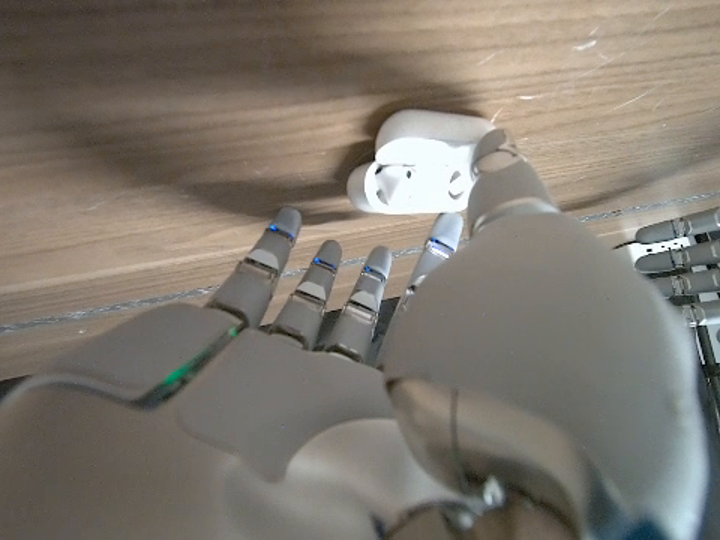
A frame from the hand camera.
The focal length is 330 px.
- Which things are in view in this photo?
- Two robotic hands, a small white case, a tabletop
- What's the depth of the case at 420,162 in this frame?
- Approx. 0.132 metres.
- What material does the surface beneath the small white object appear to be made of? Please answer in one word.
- Wood
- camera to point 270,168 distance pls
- Approx. 0.146 metres.
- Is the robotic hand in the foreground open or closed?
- Partly open
